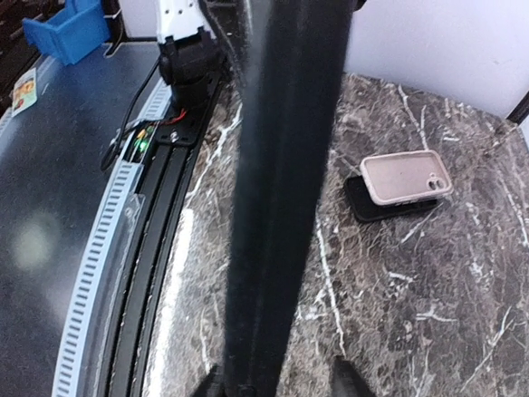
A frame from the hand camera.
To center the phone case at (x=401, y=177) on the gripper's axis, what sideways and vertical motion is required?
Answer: Right by 18.1 cm and down by 4.9 cm.
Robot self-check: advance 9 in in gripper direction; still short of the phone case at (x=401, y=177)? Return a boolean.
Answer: True
